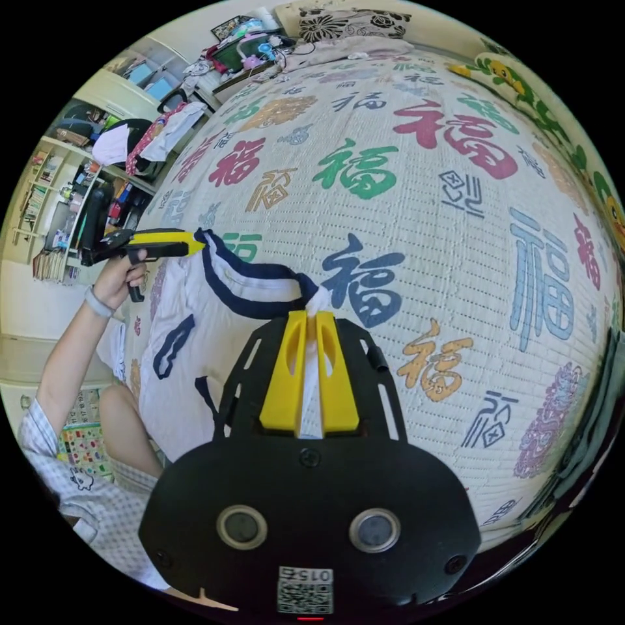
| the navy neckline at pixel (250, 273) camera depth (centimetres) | 17.3 |
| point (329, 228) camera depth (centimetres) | 14.8 |
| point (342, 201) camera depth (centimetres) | 14.6 |
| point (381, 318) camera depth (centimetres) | 13.0 |
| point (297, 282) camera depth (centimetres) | 15.4 |
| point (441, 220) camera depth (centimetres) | 11.8 |
